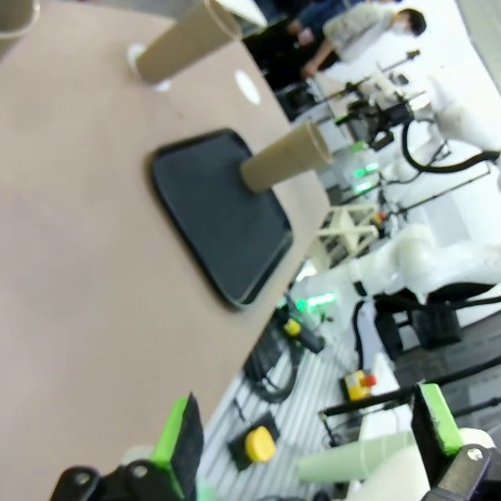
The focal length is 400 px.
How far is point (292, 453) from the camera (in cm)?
79.9
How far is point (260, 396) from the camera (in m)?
0.782
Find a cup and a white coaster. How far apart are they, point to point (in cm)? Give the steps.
Cup: at (301, 150), depth: about 67.1 cm
White coaster: at (135, 50), depth: about 57.0 cm
Difference across the image: about 32.3 cm
Depth difference = 67.1 - 57.0 = 10.1 cm
Distance = sqrt(difference across the image^2 + depth difference^2) = sqrt(32.3^2 + 10.1^2) = 33.8 cm
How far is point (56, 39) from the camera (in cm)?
41.4
